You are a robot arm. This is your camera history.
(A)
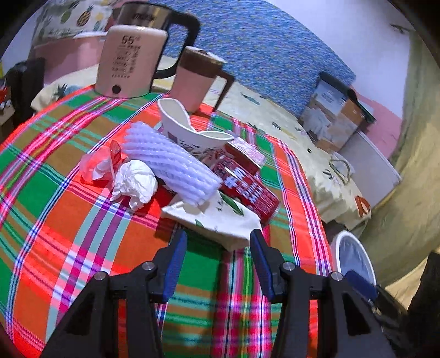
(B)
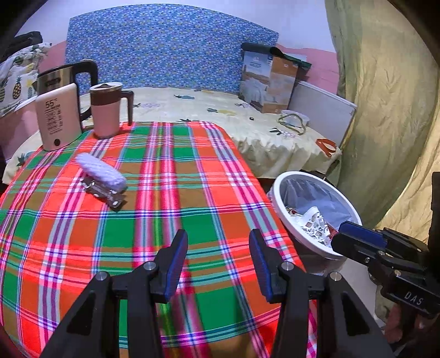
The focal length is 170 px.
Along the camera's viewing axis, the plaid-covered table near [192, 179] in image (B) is 291 millimeters out.
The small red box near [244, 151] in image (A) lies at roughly 210 millimeters from the camera.
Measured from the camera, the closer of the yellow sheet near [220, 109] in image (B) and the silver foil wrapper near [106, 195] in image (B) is the silver foil wrapper.
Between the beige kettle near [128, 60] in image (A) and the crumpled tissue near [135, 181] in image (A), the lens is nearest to the crumpled tissue.
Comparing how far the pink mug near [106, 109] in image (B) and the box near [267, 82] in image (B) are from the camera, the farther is the box.
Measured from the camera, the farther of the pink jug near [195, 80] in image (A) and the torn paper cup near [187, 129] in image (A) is the pink jug.
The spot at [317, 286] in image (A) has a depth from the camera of 64 millimeters.
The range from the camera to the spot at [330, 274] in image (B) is 64 millimeters.
